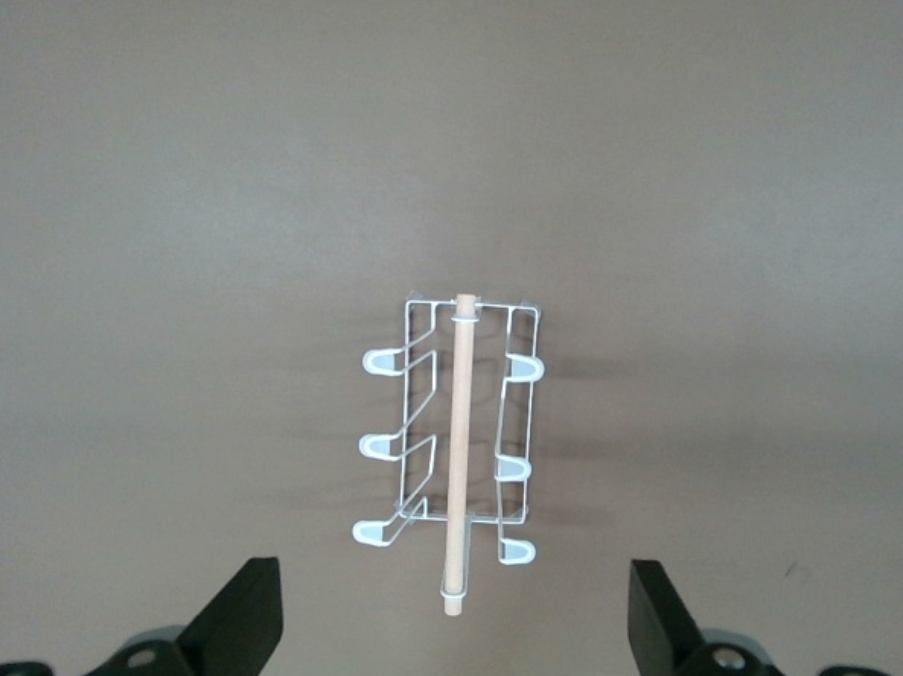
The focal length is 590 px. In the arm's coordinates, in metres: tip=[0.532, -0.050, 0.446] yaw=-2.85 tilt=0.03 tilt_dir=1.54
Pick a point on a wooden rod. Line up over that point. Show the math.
Wooden rod: at (465, 320)
Going straight down, the gripper lands at: (486, 382)
Error right in the picture ≈ -0.011 m
Error up in the picture ≈ 0.069 m
Picture right, in the arm's axes = (cos(yaw), sin(yaw)) = (cos(-2.85), sin(-2.85)) = (-0.958, -0.287)
Picture up, in the arm's axes = (-sin(yaw), cos(yaw)) = (0.287, -0.958)
Move = error right × picture right + error up × picture up = -0.011 × (-0.958, -0.287) + 0.069 × (0.287, -0.958) = (0.030, -0.063) m
Target = tip + move = (0.532, -0.050) + (0.030, -0.063) = (0.562, -0.113) m
Distance to move = √(0.030² + (-0.063)²) = 0.070 m
Already lined up (within 0.02 m)? 0.070 ≥ 0.02, so no
